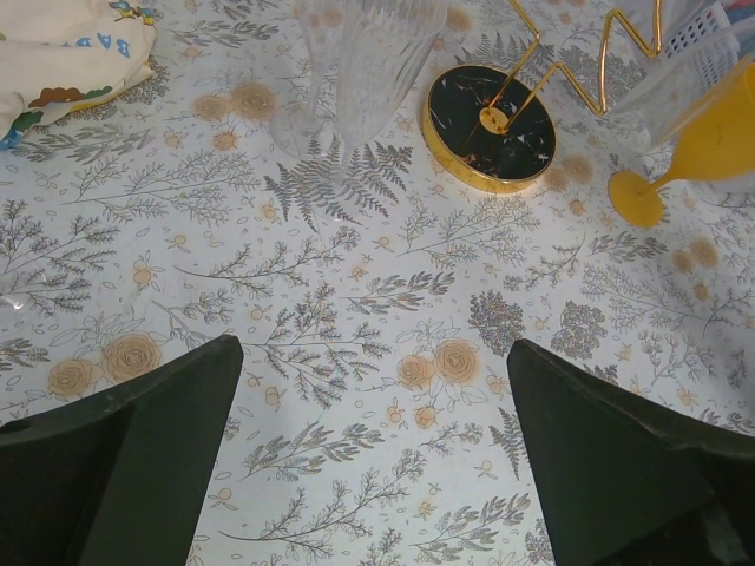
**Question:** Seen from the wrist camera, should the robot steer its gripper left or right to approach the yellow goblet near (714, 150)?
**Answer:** right

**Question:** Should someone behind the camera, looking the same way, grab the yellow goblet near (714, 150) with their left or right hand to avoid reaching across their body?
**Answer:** right

